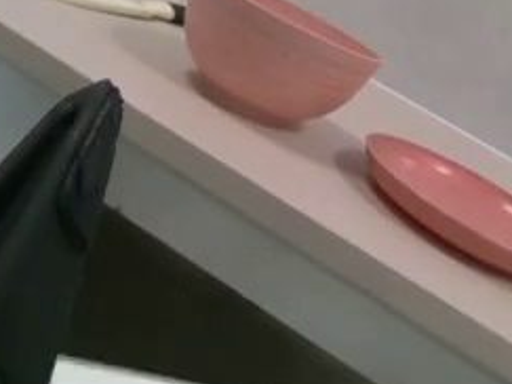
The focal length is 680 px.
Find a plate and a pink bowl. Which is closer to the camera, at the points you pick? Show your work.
Plate: at (430, 174), depth: about 49.6 cm
Pink bowl: at (285, 66), depth: about 42.1 cm
Depths: 42.1 < 49.6
Closer to the camera: pink bowl
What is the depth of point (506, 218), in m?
0.494
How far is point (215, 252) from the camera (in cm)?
37.1
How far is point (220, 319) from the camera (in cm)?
37.8
